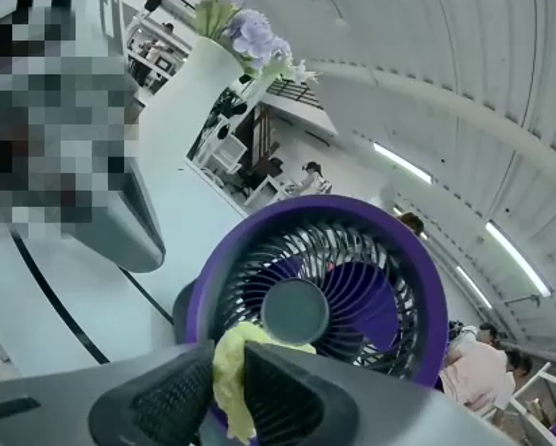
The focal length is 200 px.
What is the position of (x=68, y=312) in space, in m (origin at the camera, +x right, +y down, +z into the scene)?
(-0.151, 0.065, 0.090)

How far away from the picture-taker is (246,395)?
0.304 ft

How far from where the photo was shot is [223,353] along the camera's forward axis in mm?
99

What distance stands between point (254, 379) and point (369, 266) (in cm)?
9.0

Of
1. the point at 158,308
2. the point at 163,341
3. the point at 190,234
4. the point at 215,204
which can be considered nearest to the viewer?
the point at 163,341

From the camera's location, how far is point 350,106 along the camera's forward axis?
139.90 inches

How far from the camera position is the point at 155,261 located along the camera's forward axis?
11.9cm

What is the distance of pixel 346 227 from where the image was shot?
0.432ft

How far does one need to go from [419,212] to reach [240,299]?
225.47 inches

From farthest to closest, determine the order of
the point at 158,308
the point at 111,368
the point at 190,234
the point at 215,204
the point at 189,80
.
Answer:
the point at 215,204, the point at 190,234, the point at 189,80, the point at 158,308, the point at 111,368

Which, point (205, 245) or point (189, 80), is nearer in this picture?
point (189, 80)

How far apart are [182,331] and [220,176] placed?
3.800 m

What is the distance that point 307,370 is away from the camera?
70 millimetres

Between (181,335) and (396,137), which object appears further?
(396,137)

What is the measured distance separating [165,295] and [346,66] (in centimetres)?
372.9

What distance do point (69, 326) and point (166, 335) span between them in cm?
8.5

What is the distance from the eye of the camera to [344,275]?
12.5 centimetres

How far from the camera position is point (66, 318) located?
0.285 ft

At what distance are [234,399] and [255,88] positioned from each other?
3754mm

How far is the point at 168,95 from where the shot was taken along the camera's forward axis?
220mm

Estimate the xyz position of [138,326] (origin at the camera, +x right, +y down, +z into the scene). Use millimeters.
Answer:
(-116, 88, 133)

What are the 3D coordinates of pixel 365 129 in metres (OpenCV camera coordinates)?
(1.756, -1.838, 3.892)

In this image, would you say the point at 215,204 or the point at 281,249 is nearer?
the point at 281,249
